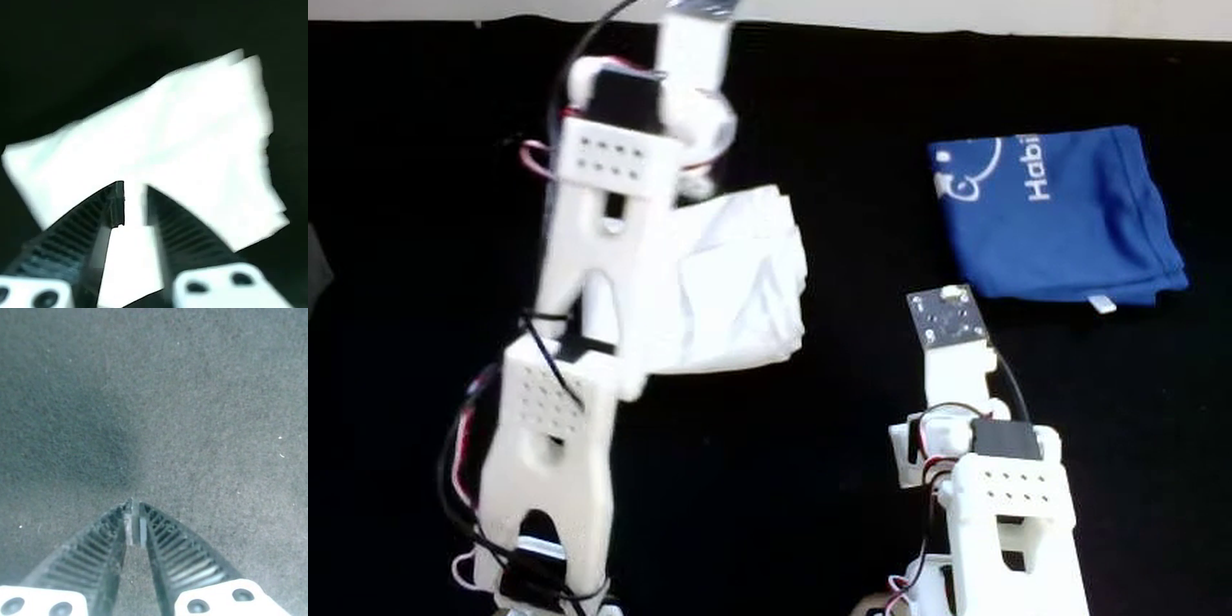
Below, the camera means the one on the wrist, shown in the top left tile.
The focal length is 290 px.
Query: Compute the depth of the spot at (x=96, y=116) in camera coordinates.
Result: around 0.241 m
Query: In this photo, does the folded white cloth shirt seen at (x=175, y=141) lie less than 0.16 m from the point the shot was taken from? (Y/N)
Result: N
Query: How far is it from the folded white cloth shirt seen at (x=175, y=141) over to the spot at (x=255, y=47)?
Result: around 0.099 m
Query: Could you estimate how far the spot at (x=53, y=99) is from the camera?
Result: around 0.256 m
